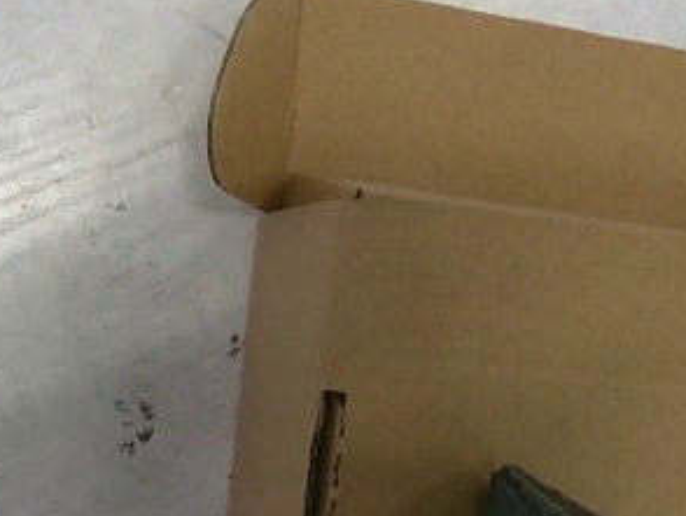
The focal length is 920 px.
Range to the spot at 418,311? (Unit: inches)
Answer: Maybe 5.9 in.
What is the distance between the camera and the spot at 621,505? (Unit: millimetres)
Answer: It's roughly 161 mm from the lens.
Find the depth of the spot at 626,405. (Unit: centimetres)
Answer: 16.0 cm, roughly.
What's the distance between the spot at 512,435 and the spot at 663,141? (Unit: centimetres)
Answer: Roughly 9.7 cm in a straight line.
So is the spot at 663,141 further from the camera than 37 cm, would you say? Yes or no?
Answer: no
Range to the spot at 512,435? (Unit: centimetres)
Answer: Estimated at 15.4 cm.
